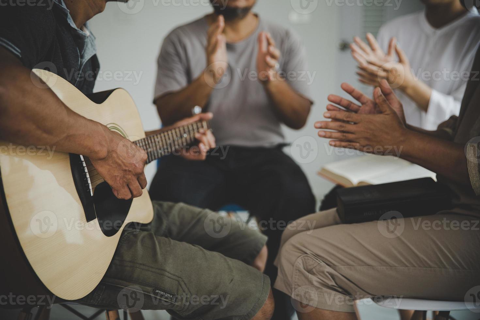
[INFO] longer object the black book cover vs the open book: The open book
[INFO] the guitar bridge camera range: 33 inches
[INFO] the black book cover/the open book closer to camera: The black book cover
